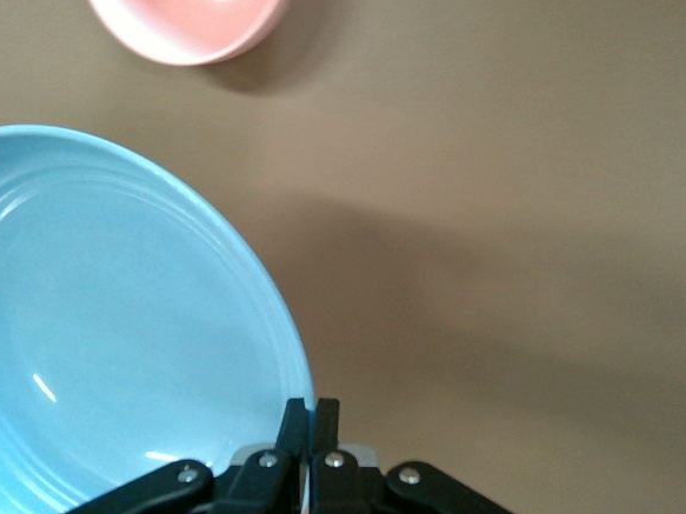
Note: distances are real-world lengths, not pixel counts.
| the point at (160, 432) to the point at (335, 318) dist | 17.4cm |
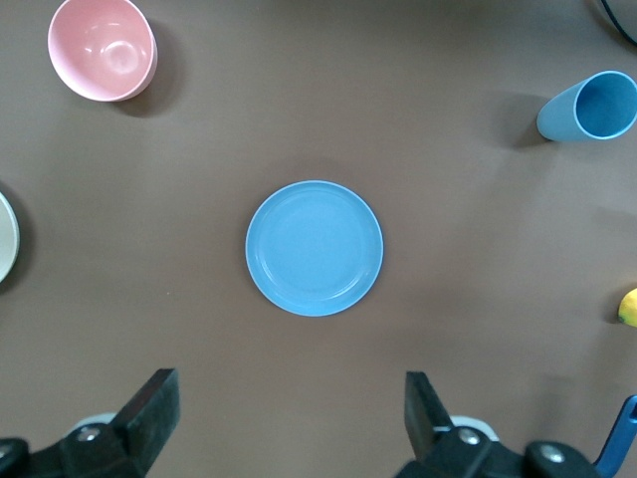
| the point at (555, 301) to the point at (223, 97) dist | 58.6cm |
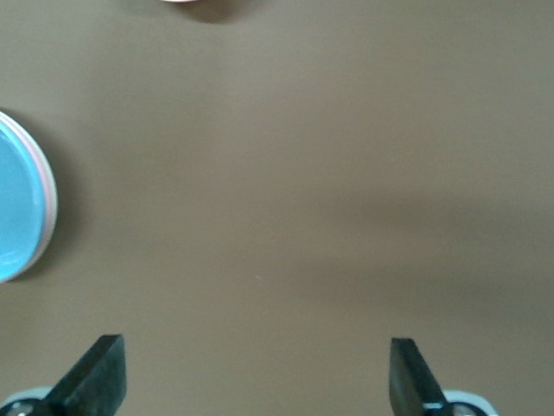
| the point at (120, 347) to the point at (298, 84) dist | 33.9cm |
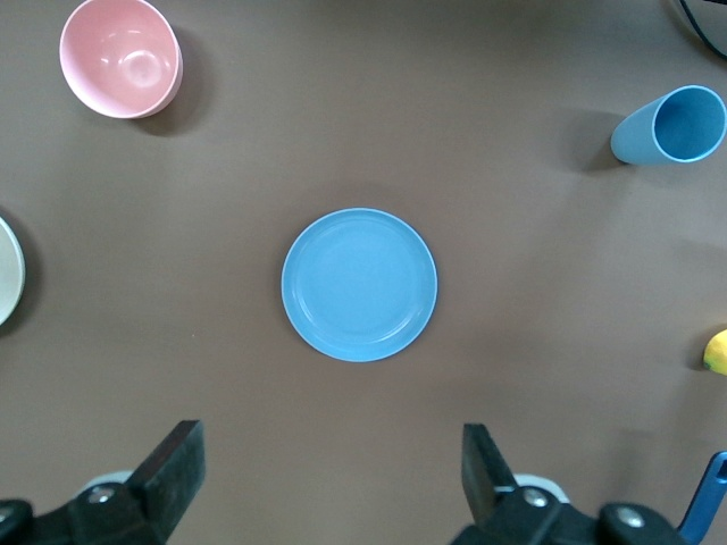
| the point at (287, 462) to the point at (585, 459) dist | 41.9cm |
